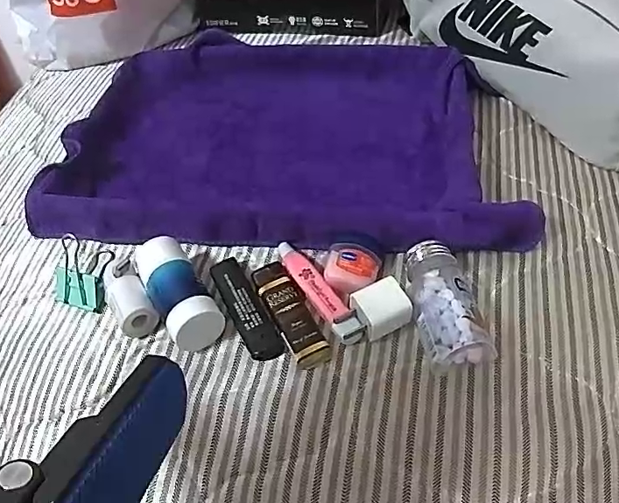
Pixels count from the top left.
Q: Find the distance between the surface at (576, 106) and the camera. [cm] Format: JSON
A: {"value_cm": 36.4}
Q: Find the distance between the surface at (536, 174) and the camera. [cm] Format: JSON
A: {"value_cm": 39.3}
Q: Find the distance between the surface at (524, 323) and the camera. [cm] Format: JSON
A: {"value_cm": 31.7}
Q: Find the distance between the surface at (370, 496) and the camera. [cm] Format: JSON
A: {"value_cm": 26.7}
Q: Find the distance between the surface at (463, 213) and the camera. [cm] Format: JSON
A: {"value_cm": 32.8}
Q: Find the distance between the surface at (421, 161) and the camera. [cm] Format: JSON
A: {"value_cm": 41.1}
